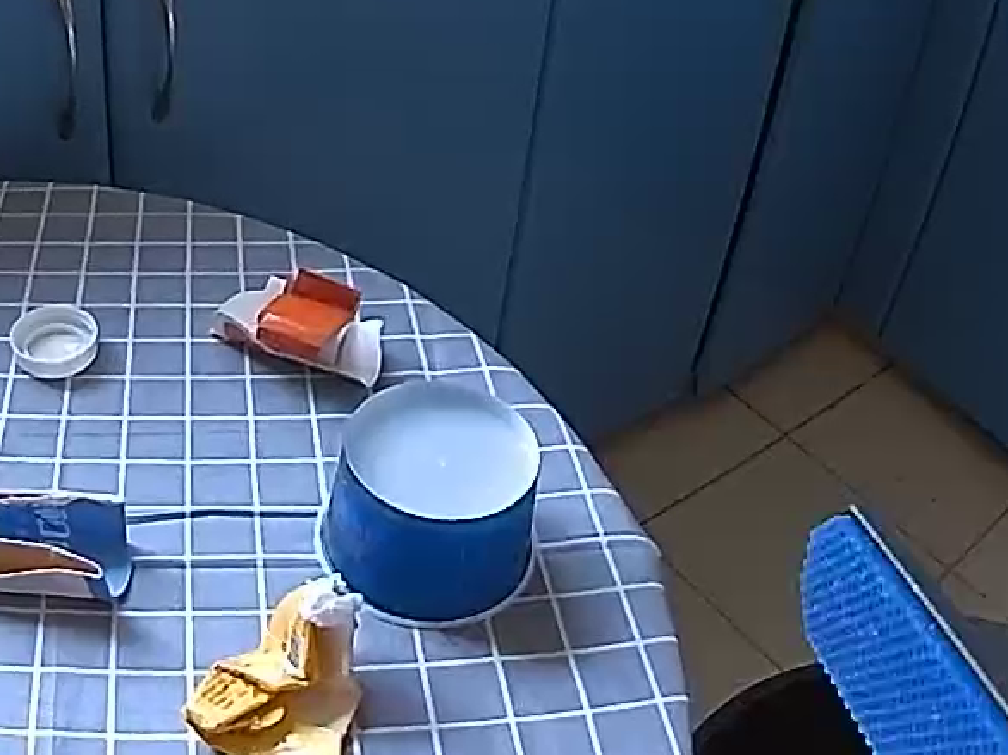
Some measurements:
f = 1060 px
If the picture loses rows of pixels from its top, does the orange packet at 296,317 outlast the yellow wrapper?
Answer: no
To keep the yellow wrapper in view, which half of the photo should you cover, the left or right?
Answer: right
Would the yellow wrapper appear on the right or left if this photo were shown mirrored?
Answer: right
